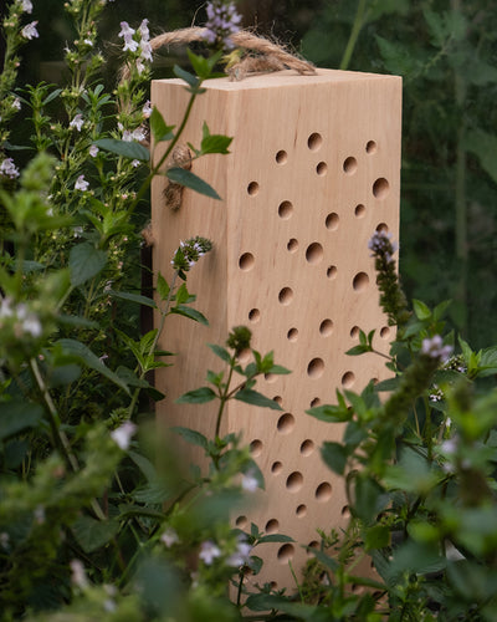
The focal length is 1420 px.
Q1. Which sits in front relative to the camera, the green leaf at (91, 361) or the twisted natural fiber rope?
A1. The green leaf

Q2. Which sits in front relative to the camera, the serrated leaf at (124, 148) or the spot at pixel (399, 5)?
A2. The serrated leaf at (124, 148)

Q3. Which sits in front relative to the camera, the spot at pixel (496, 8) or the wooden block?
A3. The wooden block

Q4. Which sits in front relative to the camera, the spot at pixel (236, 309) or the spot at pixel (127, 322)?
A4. The spot at pixel (236, 309)

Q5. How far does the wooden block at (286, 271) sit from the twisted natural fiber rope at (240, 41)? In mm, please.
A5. About 144 mm

